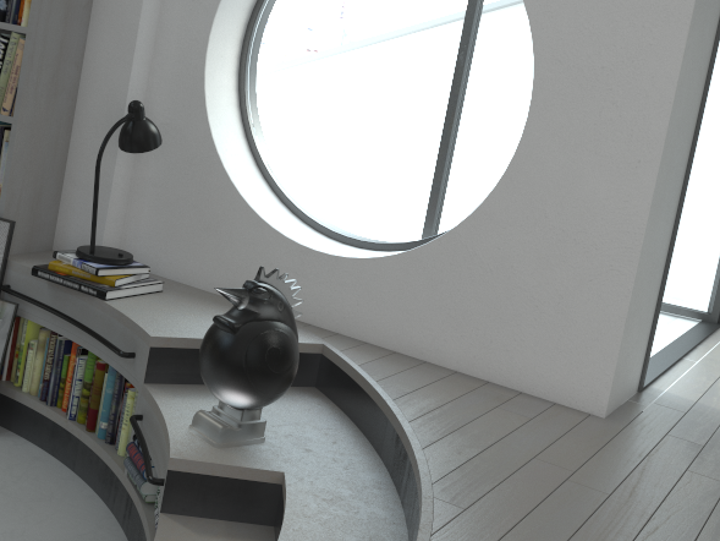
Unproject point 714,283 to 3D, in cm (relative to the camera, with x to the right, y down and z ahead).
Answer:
(874, 30, 2691)

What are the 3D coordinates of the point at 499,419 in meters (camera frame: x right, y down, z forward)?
(0.47, 0.49, 3.69)

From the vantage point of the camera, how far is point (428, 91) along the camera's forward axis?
957 inches

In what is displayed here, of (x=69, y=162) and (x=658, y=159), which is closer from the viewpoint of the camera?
(x=658, y=159)

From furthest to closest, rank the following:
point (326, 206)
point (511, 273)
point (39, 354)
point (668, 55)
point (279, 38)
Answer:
1. point (279, 38)
2. point (326, 206)
3. point (39, 354)
4. point (511, 273)
5. point (668, 55)

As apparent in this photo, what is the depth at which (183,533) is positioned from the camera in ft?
10.5

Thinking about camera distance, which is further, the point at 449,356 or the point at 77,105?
the point at 77,105

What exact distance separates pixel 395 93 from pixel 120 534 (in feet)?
69.5

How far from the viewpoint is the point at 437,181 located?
21.9 meters

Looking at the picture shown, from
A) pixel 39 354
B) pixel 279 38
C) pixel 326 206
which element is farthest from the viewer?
pixel 279 38

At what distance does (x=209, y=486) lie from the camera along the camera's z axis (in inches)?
131

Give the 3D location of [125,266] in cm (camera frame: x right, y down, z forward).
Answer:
(-94, -2, 437)

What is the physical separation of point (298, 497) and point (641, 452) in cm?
119

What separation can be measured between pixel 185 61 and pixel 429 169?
19996mm

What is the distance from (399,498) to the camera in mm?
3313

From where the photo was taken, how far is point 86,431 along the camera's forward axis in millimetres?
4287

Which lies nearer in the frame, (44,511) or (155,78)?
(44,511)

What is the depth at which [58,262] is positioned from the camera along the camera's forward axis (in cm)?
435

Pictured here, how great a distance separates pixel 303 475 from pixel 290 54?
3271cm

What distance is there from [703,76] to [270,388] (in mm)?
2064

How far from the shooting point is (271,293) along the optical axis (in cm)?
345

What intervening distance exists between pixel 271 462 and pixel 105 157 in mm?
1896

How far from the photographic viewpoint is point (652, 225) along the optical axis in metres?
3.90
